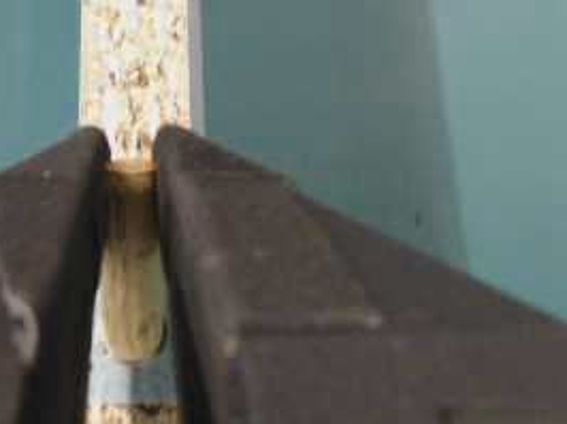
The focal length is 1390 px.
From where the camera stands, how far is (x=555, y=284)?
233mm

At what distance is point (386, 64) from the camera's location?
0.841 feet

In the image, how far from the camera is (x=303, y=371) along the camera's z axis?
8.3cm

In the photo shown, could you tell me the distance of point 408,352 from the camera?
85 mm

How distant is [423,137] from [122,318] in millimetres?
99

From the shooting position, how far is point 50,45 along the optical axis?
0.259 meters

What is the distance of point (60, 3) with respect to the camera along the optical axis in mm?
265

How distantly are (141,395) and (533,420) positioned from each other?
88 millimetres

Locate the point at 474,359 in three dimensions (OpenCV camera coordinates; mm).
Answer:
(11, 9, 84)

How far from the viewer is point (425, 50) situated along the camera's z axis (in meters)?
0.258

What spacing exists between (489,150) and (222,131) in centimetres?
4.6

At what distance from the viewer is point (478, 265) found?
0.235 metres

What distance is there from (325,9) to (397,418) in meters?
0.191

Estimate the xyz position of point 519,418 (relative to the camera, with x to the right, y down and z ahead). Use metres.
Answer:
(0.013, 0.011, 0.079)
